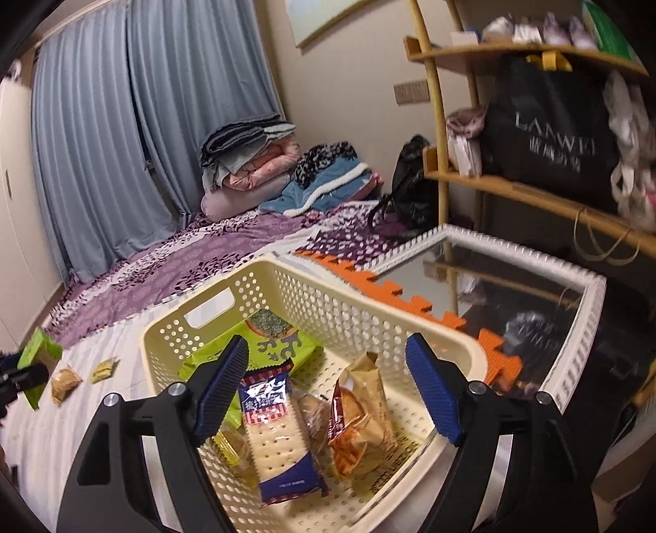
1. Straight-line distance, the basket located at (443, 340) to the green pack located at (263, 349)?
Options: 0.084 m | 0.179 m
0.179 m
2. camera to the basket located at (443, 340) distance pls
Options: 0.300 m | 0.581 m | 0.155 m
0.155 m
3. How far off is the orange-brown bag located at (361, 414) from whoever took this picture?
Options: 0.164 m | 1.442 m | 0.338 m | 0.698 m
0.164 m
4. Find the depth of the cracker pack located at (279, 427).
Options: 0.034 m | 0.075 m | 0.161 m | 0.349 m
0.161 m
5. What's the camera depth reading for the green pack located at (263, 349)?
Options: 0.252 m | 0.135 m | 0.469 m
0.252 m
